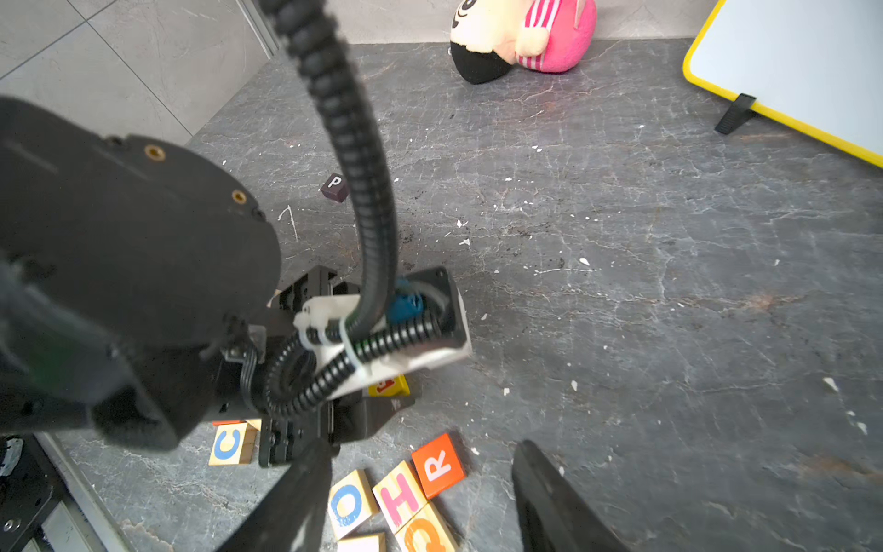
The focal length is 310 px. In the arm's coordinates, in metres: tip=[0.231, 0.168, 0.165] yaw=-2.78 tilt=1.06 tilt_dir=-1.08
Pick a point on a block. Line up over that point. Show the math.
Block: at (437, 461)
Spot straight below the gripper: (476, 475)
Gap right in the image: about -0.026 m
Gap up in the image: about 0.008 m
Image right, in the arm's axes = (cos(yaw), sin(yaw)) = (cos(-2.78), sin(-2.78)) = (-0.935, -0.354)
Image up, in the arm's axes = (-sin(yaw), cos(yaw)) = (0.354, -0.935)
Move = gap right * image right + gap up * image up = -0.026 * (-0.935, -0.354) + 0.008 * (0.354, -0.935) = (0.027, 0.002) m
Target = tip + move = (0.231, 0.168) + (0.027, 0.002) = (0.258, 0.170) m
Length of the move = sqrt(0.027^2 + 0.002^2) = 0.027 m
Already lined up (within 0.02 m)? 0.027 >= 0.02, so no
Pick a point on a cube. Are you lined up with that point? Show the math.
Cube: at (351, 501)
Spot straight below the gripper: (476, 475)
Gap right in the image: about -0.089 m
Gap up in the image: about -0.015 m
Image right, in the arm's axes = (cos(yaw), sin(yaw)) = (cos(-2.78), sin(-2.78)) = (-0.935, -0.354)
Image up, in the arm's axes = (-sin(yaw), cos(yaw)) = (0.354, -0.935)
Move = gap right * image right + gap up * image up = -0.089 * (-0.935, -0.354) + (-0.015) * (0.354, -0.935) = (0.078, 0.046) m
Target = tip + move = (0.231, 0.168) + (0.078, 0.046) = (0.309, 0.214) m
Length of the move = sqrt(0.078^2 + 0.046^2) = 0.091 m
Lined up (within 0.02 m)? 0.091 >= 0.02, so no
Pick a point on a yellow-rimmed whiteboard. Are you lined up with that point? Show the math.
Yellow-rimmed whiteboard: at (789, 52)
Spot straight below the gripper: (476, 475)
Gap right in the image: about 0.294 m
Gap up in the image: about 0.283 m
Image right, in the arm's axes = (cos(yaw), sin(yaw)) = (cos(-2.78), sin(-2.78)) = (-0.935, -0.354)
Image up, in the arm's axes = (-sin(yaw), cos(yaw)) = (0.354, -0.935)
Move = gap right * image right + gap up * image up = 0.294 * (-0.935, -0.354) + 0.283 * (0.354, -0.935) = (-0.175, -0.369) m
Target = tip + move = (0.231, 0.168) + (-0.175, -0.369) = (0.056, -0.201) m
Length of the move = sqrt((-0.175)^2 + (-0.369)^2) = 0.408 m
Lined up (within 0.02 m)? 0.408 >= 0.02, so no
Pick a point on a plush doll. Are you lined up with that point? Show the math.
Plush doll: at (531, 33)
Spot straight below the gripper: (476, 475)
Gap right in the image: about 0.109 m
Gap up in the image: about 0.421 m
Image right, in the arm's axes = (cos(yaw), sin(yaw)) = (cos(-2.78), sin(-2.78)) = (-0.935, -0.354)
Image up, in the arm's axes = (-sin(yaw), cos(yaw)) = (0.354, -0.935)
Move = gap right * image right + gap up * image up = 0.109 * (-0.935, -0.354) + 0.421 * (0.354, -0.935) = (0.047, -0.432) m
Target = tip + move = (0.231, 0.168) + (0.047, -0.432) = (0.278, -0.264) m
Length of the move = sqrt(0.047^2 + (-0.432)^2) = 0.435 m
Lined up (within 0.02 m)? 0.435 >= 0.02, so no
